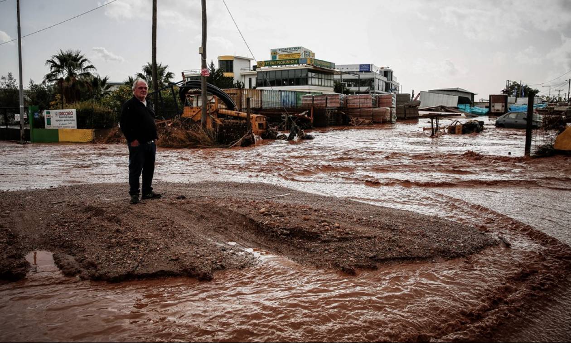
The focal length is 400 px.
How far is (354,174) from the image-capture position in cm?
963

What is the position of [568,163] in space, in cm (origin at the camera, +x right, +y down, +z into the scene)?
(716, -20, 1020)

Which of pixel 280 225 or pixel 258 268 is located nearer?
pixel 258 268

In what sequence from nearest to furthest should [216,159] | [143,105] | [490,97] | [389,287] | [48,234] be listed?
[389,287] < [48,234] < [143,105] < [216,159] < [490,97]

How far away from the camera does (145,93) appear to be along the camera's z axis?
5.80 metres

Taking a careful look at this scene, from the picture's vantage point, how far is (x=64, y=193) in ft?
21.5

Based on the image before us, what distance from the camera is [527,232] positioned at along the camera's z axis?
4.77m

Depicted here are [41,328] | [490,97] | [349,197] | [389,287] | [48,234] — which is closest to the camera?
[41,328]

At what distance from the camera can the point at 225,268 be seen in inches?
144

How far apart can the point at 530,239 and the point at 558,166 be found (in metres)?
6.85

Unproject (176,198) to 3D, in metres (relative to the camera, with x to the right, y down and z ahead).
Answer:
(-1.62, 0.40, 5.96)

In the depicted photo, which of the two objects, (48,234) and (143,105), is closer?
(48,234)

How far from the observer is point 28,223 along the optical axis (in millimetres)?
4816

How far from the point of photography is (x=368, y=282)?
3443 mm

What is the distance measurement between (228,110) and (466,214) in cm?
1709

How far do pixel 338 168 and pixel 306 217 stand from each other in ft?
20.0

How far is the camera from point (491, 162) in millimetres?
11352

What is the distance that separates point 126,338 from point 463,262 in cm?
298

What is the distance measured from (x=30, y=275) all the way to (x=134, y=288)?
106 centimetres

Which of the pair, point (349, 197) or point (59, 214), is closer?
point (59, 214)

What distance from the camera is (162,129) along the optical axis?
1944 cm

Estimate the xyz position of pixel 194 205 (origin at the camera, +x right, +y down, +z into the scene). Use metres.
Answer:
(-1.24, 0.47, 5.48)

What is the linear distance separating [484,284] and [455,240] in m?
0.93
